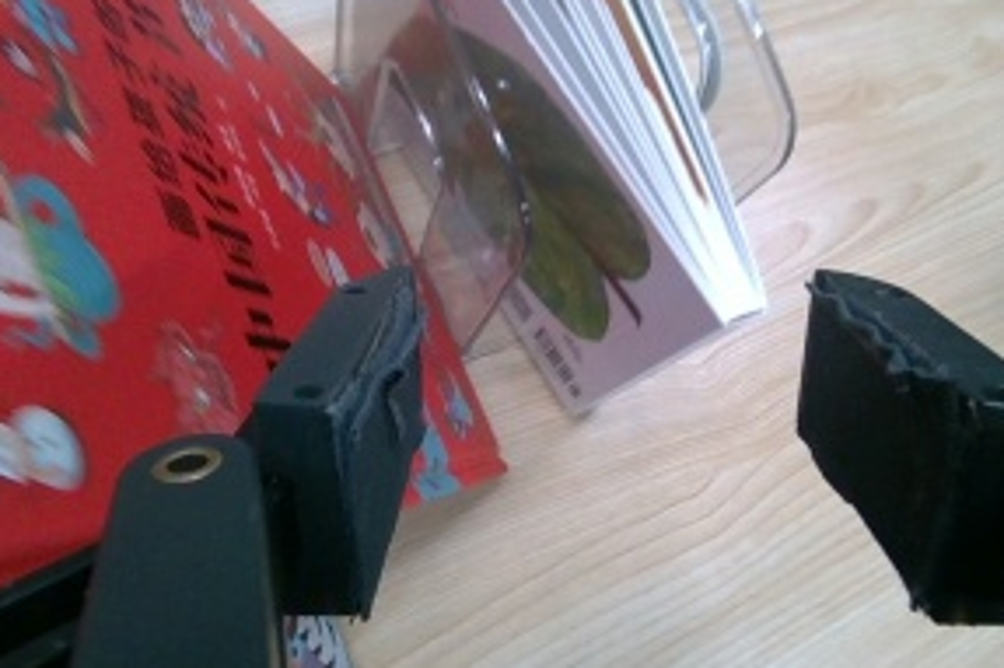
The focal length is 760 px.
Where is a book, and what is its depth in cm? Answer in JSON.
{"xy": [536, 26], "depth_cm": 21.3}
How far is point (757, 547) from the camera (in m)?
0.327
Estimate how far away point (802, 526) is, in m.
0.336
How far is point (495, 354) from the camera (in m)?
0.322
